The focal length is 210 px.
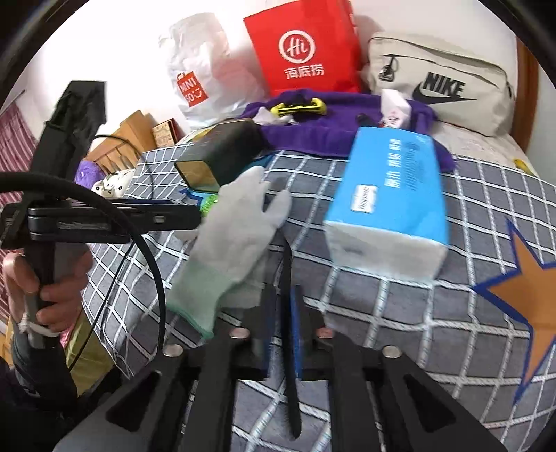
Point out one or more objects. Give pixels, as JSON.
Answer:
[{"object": "beige fabric pouch", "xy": [441, 83]}]

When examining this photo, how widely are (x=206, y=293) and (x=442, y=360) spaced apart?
0.192m

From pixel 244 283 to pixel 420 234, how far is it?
149 mm

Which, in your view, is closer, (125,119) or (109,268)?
(109,268)

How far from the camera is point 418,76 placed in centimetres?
25.9

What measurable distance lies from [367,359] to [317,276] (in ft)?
0.364

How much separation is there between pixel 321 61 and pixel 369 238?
1.397 ft

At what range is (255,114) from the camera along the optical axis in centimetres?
39.9

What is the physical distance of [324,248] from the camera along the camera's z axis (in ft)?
0.630

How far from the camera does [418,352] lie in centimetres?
10.8

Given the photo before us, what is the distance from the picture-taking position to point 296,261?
0.190 meters

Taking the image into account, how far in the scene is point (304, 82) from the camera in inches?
15.75

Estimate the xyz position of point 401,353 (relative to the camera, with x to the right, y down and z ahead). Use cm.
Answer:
(4.5, 4.4, 6.3)

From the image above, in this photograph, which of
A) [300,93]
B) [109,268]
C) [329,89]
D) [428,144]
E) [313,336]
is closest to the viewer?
[313,336]

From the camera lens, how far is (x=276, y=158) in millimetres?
305

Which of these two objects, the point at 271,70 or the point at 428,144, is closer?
the point at 428,144

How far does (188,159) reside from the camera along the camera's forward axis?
264 mm

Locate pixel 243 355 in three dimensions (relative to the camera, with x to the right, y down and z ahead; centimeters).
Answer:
(-1.5, 4.5, 7.2)
